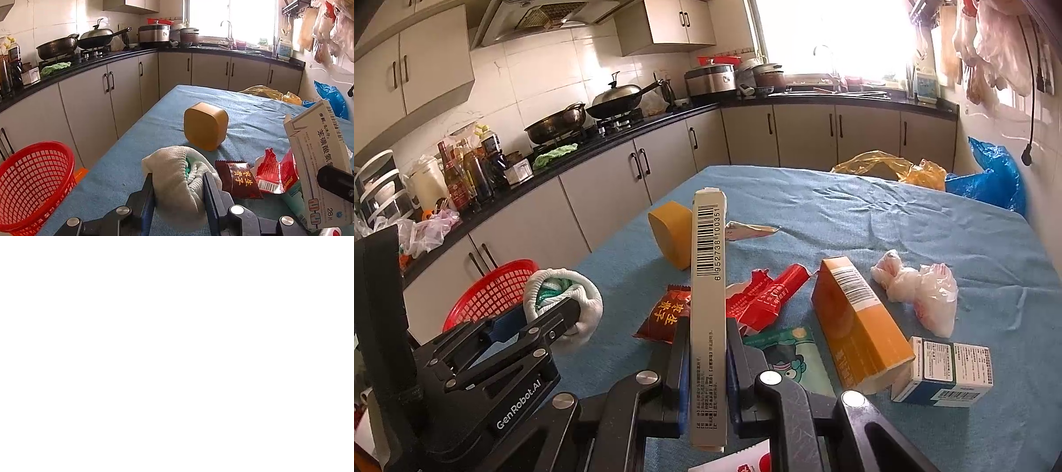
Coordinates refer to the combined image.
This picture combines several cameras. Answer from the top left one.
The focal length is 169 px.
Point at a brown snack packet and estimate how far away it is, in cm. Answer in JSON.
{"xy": [239, 181], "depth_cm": 17.1}
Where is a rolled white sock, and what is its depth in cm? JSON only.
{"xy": [178, 199], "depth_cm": 9.4}
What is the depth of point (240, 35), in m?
1.70
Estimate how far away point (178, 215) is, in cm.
9.5
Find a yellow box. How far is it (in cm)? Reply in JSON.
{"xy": [206, 130], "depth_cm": 24.8}
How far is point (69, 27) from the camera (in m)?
1.00
